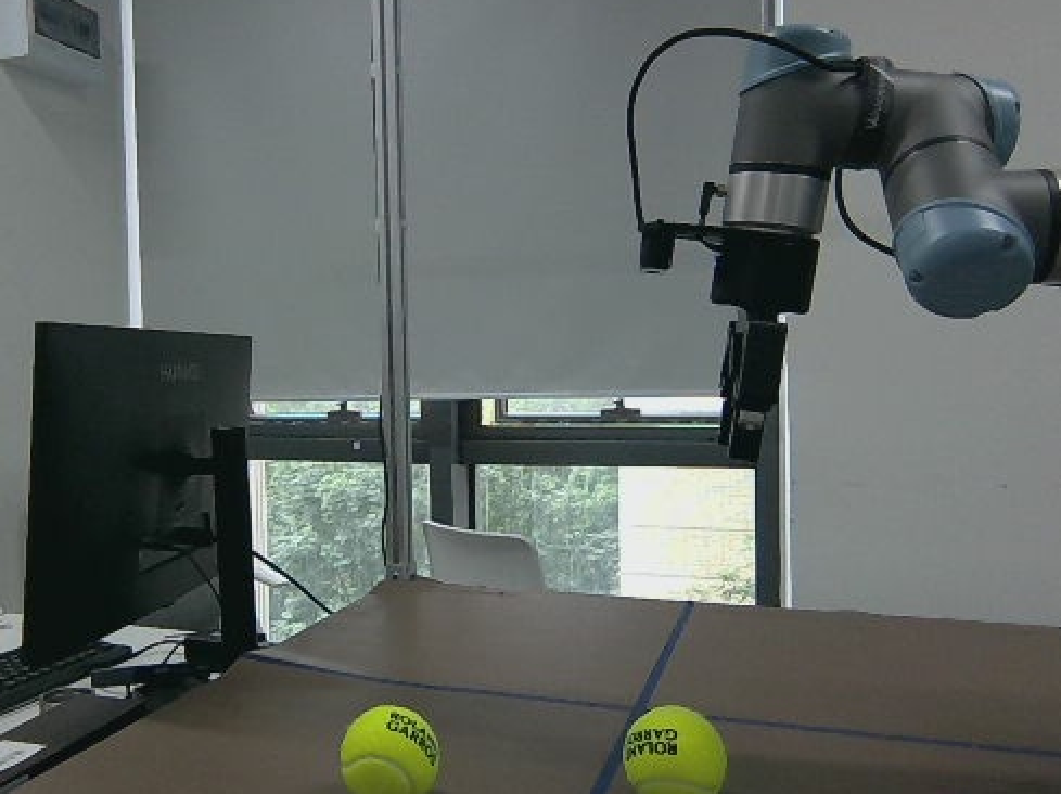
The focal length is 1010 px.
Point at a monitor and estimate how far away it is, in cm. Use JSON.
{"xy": [139, 517], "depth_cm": 107.3}
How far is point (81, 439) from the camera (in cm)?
96.2
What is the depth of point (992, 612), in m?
2.08
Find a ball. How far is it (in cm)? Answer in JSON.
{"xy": [389, 749], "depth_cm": 67.4}
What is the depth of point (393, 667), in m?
1.00
